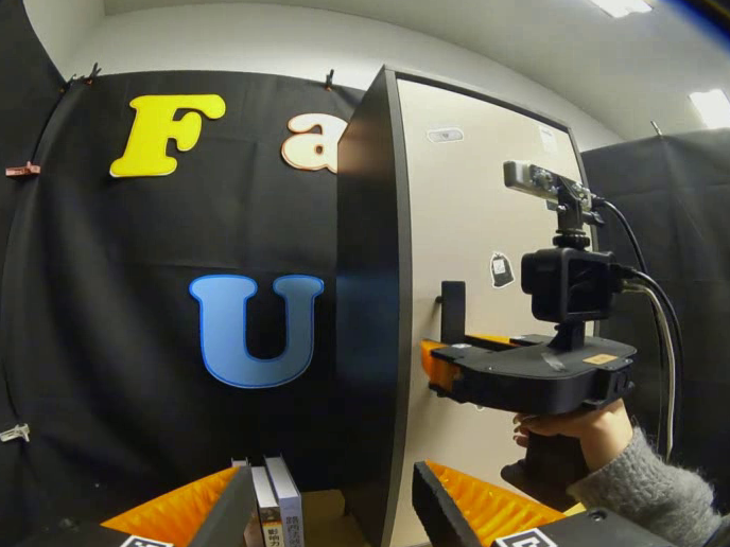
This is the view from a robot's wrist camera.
[request] Pixel (47, 207) is how far from the camera?
[a] 59 cm [b] 137 cm [c] 90 cm
[reply] [a] 59 cm
[request] Is pixel (316, 525) in excess of 36 cm from the lens?
[a] No [b] Yes
[reply] [b] Yes
[request] Could you check which is nearer to the camera, pixel (287, 348) or pixel (480, 269)?
[a] pixel (287, 348) [b] pixel (480, 269)
[reply] [b] pixel (480, 269)
[request] Out of pixel (249, 57) and pixel (504, 224), which is closer in?
[a] pixel (504, 224) [b] pixel (249, 57)
[reply] [a] pixel (504, 224)
[request] Distance between pixel (249, 57) and pixel (287, 348) please
[a] 116 cm [b] 54 cm
[reply] [a] 116 cm
[request] Check whether the distance from the camera to pixel (368, 165) exceeds 30 cm.
[a] Yes [b] No
[reply] [a] Yes
[request] how far is it pixel (480, 269) to pixel (316, 525)
[a] 74 cm [b] 139 cm
[reply] [a] 74 cm
